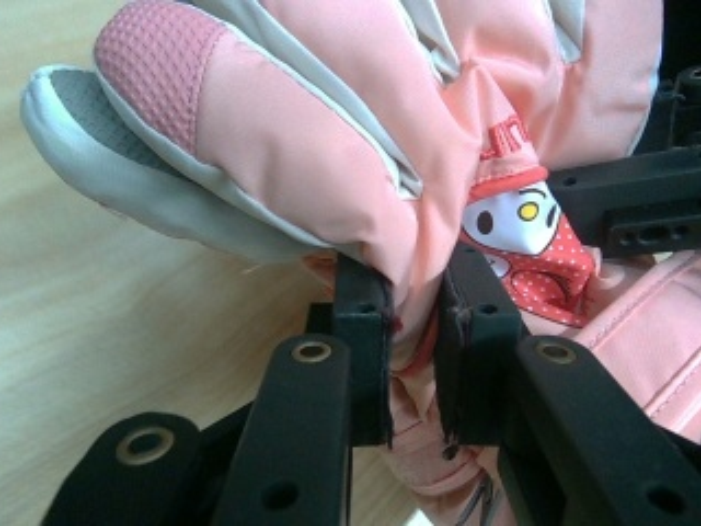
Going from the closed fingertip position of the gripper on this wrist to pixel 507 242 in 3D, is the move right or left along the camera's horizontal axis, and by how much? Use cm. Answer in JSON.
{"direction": "right", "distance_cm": 1.8}

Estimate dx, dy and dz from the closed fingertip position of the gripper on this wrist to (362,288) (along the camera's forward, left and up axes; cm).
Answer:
(-3.0, 1.0, 0.3)

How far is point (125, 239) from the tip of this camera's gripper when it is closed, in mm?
127

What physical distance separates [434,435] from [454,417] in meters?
0.03

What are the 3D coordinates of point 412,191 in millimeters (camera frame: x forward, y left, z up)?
(86, -11, 13)

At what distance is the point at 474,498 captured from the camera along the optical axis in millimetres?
100

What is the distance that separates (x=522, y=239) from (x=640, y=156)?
29 millimetres

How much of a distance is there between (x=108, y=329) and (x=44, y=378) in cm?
2.4

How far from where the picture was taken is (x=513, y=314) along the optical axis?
73 mm

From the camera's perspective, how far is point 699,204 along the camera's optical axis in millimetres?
87

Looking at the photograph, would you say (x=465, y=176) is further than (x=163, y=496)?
Yes

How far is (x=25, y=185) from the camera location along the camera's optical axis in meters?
0.18

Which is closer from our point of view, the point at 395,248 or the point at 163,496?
the point at 163,496

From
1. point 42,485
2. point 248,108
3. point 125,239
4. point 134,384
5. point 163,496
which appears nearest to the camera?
point 163,496

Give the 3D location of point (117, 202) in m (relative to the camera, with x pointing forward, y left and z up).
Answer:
(0.079, 0.039, 0.010)

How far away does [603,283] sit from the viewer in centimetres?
9.2

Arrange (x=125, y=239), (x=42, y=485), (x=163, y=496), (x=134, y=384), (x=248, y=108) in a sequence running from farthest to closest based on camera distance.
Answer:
(x=125, y=239)
(x=134, y=384)
(x=42, y=485)
(x=248, y=108)
(x=163, y=496)

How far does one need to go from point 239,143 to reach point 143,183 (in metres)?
0.02

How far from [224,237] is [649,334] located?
79 millimetres

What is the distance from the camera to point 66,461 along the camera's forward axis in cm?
15.4

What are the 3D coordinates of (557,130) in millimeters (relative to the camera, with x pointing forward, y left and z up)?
(90, -40, 26)

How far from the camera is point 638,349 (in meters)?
0.08

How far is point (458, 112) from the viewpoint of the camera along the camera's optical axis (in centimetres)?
8.5

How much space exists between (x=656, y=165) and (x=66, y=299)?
0.18 metres

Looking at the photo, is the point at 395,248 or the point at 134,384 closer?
the point at 395,248

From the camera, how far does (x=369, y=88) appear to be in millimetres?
78

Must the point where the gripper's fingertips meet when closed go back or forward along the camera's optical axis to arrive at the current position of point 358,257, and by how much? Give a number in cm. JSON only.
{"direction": "back", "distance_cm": 2.5}
